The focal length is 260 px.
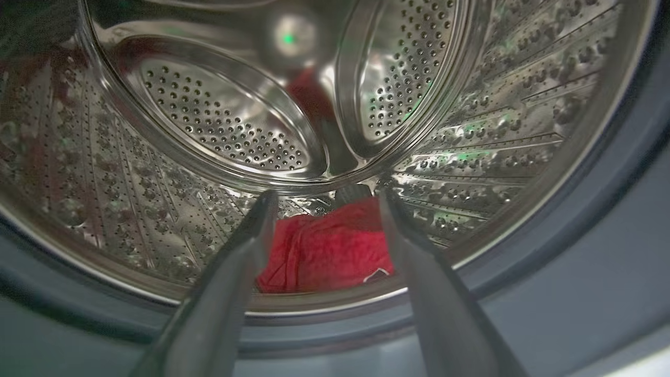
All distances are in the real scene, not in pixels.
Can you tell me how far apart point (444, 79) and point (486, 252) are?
323 millimetres

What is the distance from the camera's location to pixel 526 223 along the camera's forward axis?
6.17 inches

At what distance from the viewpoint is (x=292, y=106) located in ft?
1.35

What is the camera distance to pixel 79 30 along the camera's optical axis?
0.912ft

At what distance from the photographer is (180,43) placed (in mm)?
339

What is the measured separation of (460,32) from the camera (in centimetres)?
37.1

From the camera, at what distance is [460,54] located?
37.9 cm

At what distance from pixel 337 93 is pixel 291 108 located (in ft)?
0.26

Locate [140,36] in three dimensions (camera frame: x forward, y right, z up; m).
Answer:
(0.321, -0.247, 0.186)

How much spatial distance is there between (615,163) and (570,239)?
4.4cm

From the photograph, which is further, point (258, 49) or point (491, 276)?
point (258, 49)

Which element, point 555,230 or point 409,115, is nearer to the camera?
point 555,230

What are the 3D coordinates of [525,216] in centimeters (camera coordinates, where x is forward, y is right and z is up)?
(15.9, 12.0, -2.2)

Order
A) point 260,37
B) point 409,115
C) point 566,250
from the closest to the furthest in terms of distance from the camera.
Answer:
point 566,250 < point 260,37 < point 409,115

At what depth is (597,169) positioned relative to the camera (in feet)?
0.41

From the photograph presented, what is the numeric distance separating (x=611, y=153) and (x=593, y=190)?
0.02 metres

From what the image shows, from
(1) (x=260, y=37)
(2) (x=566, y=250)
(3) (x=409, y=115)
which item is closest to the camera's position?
(2) (x=566, y=250)

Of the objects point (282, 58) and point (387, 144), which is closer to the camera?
point (282, 58)

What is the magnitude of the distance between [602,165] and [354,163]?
36.4cm

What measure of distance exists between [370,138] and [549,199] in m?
0.33

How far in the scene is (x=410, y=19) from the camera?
1.233 feet

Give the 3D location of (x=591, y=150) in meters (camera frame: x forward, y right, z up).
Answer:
(0.128, 0.133, 0.016)

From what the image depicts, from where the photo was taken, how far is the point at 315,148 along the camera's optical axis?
457 millimetres
